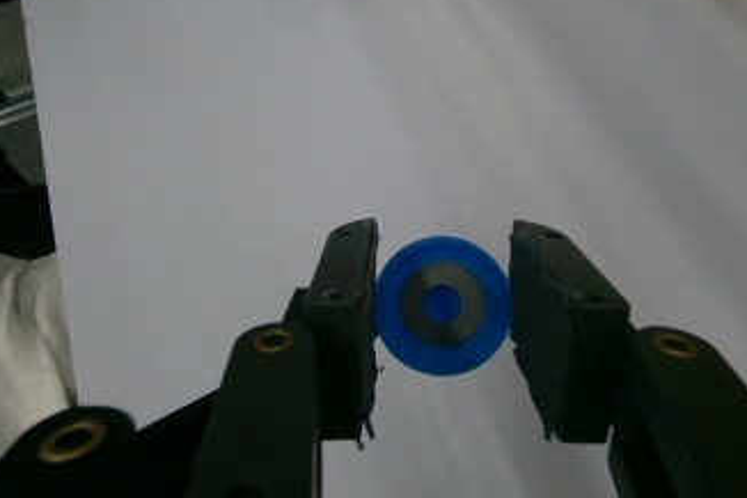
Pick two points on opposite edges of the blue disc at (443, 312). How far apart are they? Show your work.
True size ≈ 2.4 cm
Edges: (443, 237), (443, 375)
Apparent size = 375 - 237 = 138 px
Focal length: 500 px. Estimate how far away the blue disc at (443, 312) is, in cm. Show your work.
Distance = focal length × true size / apparent size = 500 × 2.4 / 138 = 8.7 cm
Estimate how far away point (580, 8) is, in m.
0.23
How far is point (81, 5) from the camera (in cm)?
25.8
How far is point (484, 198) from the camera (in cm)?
19.3
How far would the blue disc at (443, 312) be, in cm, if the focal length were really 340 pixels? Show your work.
Distance = focal length × true size / apparent size = 340 × 2.4 / 138 = 5.9 cm
